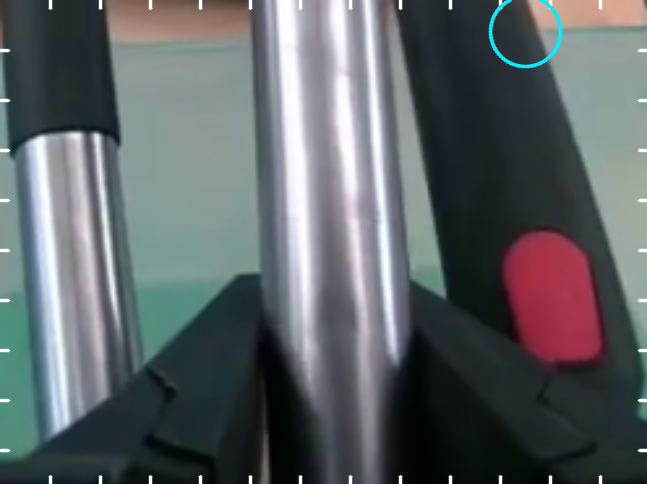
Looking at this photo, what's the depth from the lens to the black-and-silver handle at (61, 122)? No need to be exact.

11cm

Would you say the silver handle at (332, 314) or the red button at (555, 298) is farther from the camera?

The red button

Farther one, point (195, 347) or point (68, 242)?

Point (68, 242)

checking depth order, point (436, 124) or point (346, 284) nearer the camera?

Point (346, 284)

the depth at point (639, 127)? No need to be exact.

24cm

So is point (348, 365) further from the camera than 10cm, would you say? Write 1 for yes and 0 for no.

0

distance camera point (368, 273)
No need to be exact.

9cm

